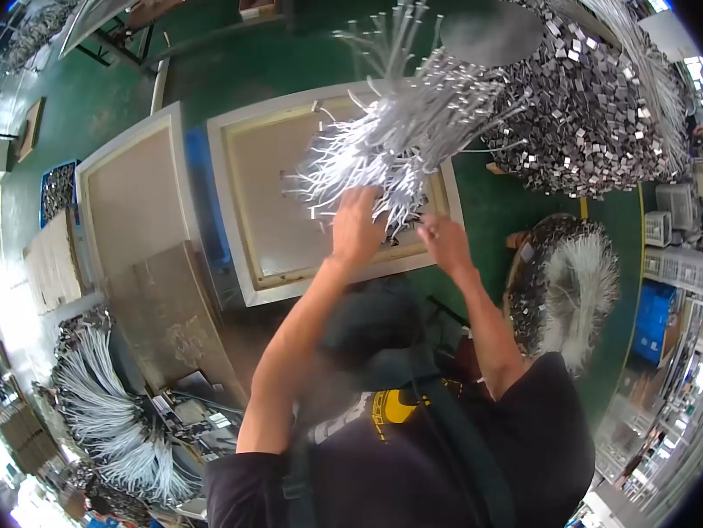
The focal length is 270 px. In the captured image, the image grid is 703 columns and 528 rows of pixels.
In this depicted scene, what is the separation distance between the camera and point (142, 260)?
0.60 m

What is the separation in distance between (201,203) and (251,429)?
0.62m

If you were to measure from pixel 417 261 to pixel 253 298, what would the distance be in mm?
471

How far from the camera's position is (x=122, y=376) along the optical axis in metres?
0.66

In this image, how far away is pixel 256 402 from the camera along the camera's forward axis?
310mm

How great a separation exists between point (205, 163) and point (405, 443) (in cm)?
76.5

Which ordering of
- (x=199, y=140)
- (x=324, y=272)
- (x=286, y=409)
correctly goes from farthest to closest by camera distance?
(x=199, y=140) > (x=324, y=272) > (x=286, y=409)

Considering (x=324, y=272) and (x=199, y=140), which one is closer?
(x=324, y=272)

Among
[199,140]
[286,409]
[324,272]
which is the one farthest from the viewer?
[199,140]

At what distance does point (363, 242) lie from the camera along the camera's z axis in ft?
1.30

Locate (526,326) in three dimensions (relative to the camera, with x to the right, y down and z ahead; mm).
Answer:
(973, 349, 1247)

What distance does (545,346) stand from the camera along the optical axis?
1275 mm

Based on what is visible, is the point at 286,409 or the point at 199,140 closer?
the point at 286,409

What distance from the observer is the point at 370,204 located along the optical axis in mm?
405

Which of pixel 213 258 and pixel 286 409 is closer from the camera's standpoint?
pixel 286 409

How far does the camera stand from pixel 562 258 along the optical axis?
124.4 cm

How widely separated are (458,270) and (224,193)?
1.974 feet

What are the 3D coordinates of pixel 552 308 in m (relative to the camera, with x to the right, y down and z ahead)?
(1.167, 0.260, 1.232)

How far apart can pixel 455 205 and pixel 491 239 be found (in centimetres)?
94.7

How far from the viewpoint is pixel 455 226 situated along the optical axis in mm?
442

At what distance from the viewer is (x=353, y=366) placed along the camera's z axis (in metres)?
0.35

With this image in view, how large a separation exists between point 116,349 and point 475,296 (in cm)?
108.0

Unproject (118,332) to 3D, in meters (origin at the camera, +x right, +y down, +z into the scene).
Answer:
(-0.761, 0.230, 0.620)
